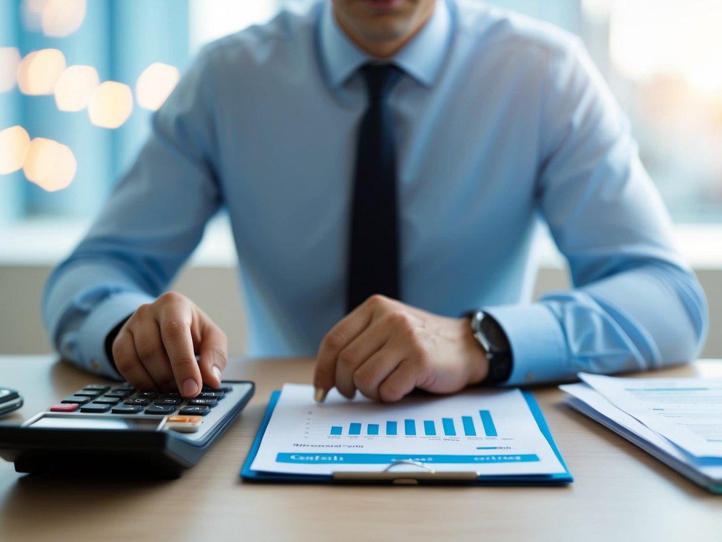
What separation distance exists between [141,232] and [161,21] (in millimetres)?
1363

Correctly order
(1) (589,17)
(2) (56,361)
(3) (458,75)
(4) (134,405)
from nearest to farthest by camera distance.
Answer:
(4) (134,405)
(2) (56,361)
(3) (458,75)
(1) (589,17)

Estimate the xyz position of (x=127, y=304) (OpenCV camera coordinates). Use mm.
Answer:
(-310, 45, 978)

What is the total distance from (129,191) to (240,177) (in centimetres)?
19

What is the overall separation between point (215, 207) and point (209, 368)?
674 mm

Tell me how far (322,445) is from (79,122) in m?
2.10

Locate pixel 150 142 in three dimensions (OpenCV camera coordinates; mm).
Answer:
(-374, -228, 1306)

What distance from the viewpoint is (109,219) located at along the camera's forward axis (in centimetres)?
123

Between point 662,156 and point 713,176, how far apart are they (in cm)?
18

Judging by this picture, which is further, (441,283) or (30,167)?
(30,167)

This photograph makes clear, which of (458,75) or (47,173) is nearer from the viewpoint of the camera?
(458,75)

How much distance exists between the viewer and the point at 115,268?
1.16 meters

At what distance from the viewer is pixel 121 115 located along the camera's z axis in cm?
242

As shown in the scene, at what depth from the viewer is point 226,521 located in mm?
505

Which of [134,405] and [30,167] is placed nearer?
[134,405]

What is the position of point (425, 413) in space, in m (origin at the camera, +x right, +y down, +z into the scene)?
(0.06, 0.14, 0.73)

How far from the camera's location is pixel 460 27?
51.5 inches

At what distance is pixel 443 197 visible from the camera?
1.25 meters

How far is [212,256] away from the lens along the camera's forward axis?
94.9 inches

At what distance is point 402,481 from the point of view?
56cm

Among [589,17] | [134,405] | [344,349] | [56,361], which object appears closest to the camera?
[134,405]

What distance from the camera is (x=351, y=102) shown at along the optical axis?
1265 mm

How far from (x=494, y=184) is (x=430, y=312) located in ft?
0.83
